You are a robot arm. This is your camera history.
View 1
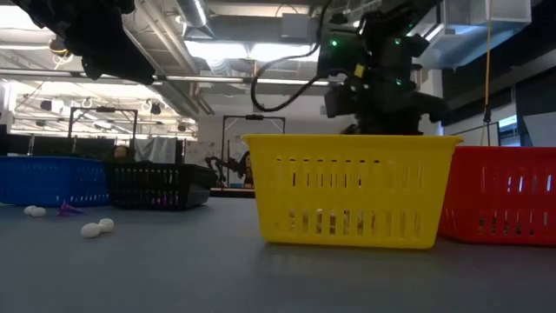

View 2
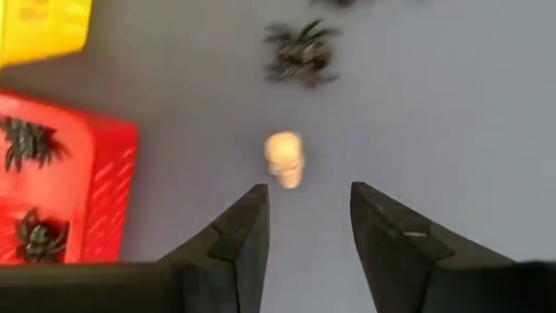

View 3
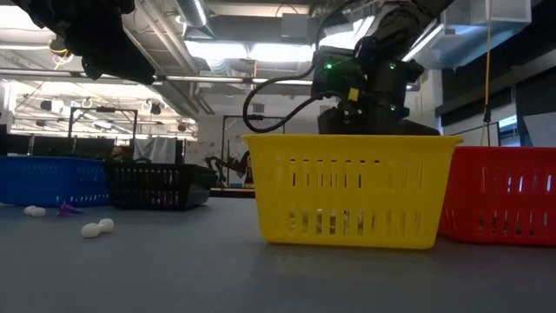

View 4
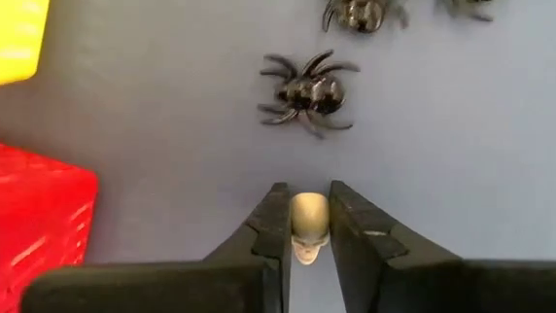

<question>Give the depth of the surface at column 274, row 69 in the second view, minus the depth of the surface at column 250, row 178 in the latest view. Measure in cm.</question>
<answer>2.4 centimeters</answer>
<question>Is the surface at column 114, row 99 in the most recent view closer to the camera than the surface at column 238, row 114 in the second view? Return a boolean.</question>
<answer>true</answer>
